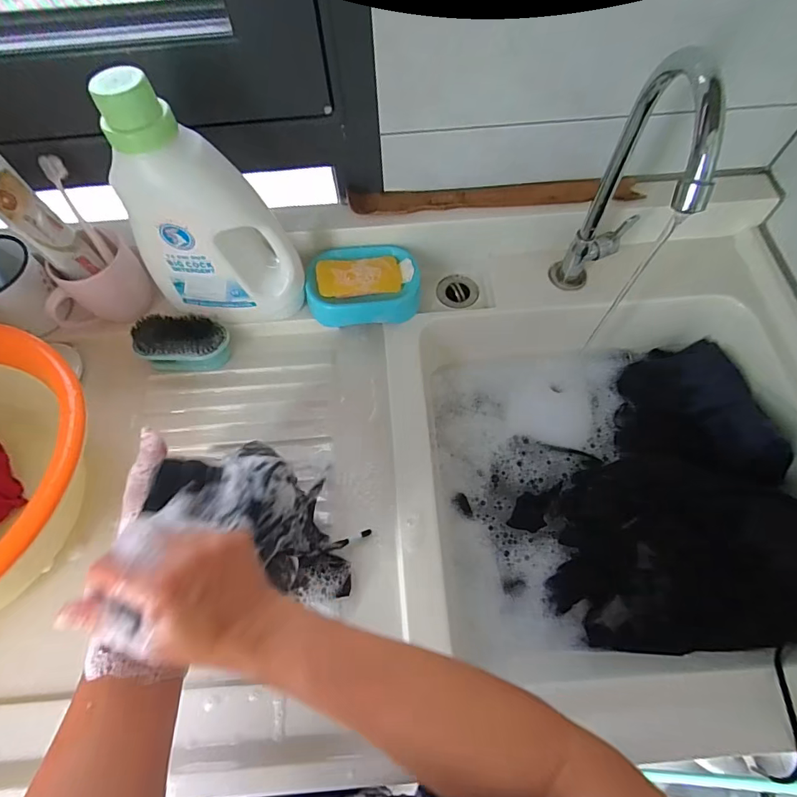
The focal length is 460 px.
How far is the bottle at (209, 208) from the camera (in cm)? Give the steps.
Edge pixels: (97, 73), (273, 319)
True size across the line of sight ~ 31.5 cm
Size in the image = sqrt((273 - 97)**2 + (319 - 73)**2) = 302 px
Depth = focal length * true size / size in the image = 460 * 31.5 / 302 = 48.0 cm
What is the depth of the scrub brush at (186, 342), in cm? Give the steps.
Edge pixels: (131, 342), (230, 344)
True size across the line of sight ~ 12.4 cm
Size in the image = sqrt((230 - 131)**2 + (344 - 342)**2) = 99 px
Depth = focal length * true size / size in the image = 460 * 12.4 / 99 = 57.6 cm
